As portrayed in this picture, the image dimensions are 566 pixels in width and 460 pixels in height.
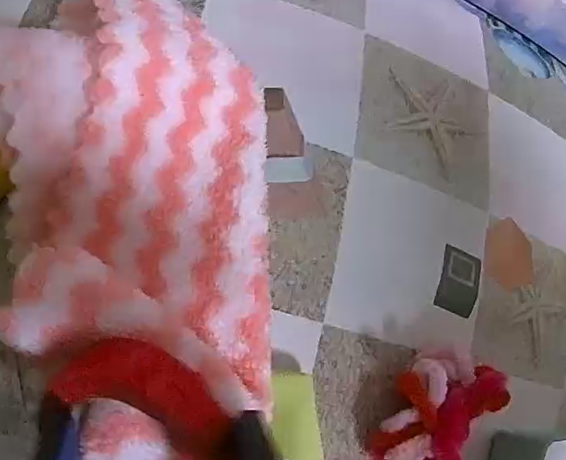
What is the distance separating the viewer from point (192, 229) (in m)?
0.146

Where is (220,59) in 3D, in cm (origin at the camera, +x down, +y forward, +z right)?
(-5.6, 15.4, -1.8)

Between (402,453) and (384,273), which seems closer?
(402,453)

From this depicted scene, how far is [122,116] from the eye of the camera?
0.428 ft

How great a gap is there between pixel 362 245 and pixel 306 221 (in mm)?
23

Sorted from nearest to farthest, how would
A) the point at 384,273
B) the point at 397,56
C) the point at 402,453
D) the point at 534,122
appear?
the point at 402,453 → the point at 384,273 → the point at 397,56 → the point at 534,122

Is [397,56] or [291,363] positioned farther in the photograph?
[397,56]

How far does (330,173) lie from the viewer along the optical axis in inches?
7.10

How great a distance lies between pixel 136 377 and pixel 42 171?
6.2 centimetres

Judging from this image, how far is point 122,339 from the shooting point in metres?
0.109

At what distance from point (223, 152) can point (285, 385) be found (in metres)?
0.075

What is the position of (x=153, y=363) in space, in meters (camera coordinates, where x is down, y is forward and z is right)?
(0.030, 0.106, -0.029)

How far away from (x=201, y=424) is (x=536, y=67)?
251 millimetres

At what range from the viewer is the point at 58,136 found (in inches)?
4.78

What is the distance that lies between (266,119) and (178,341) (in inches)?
3.74

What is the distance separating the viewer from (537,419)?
19.2cm

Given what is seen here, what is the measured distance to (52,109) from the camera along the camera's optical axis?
11.9cm

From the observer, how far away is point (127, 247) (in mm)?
138

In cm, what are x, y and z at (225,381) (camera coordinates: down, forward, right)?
(3.6, 11.3, -1.3)

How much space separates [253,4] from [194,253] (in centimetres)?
11.1

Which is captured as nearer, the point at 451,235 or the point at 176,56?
the point at 176,56

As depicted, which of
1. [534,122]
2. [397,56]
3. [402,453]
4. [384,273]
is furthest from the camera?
[534,122]

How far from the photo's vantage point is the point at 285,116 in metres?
0.180
